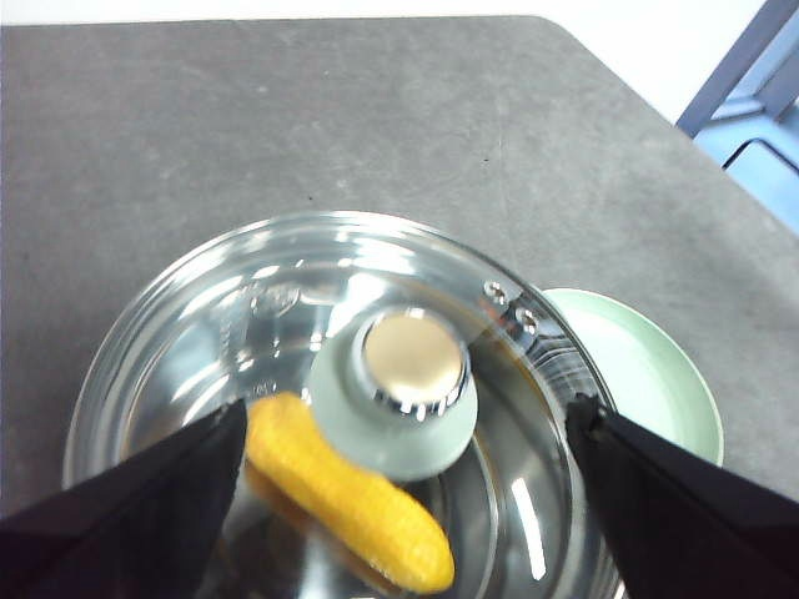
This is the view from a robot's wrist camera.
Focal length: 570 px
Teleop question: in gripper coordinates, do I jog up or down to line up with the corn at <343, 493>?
down
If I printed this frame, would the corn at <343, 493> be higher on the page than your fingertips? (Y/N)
N
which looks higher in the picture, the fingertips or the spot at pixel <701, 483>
the fingertips
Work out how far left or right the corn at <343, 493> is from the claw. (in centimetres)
left: 3.2cm
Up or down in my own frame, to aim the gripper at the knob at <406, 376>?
down
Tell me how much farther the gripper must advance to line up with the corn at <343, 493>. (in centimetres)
about 11.4cm
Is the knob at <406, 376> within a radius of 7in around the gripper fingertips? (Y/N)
Y
